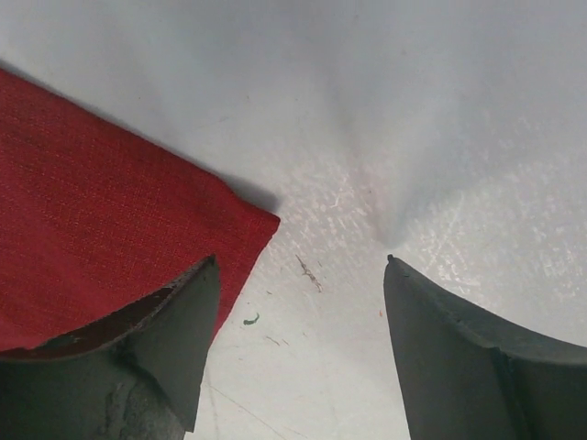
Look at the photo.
[request] If the gripper moves 1.5 inches in the direction it points, is it still short of the cloth at (68, 215), or not? (yes/no)
[reply] no
[request] Check: the cloth at (68, 215) lies to the left of the end effector? (yes/no)
[reply] yes
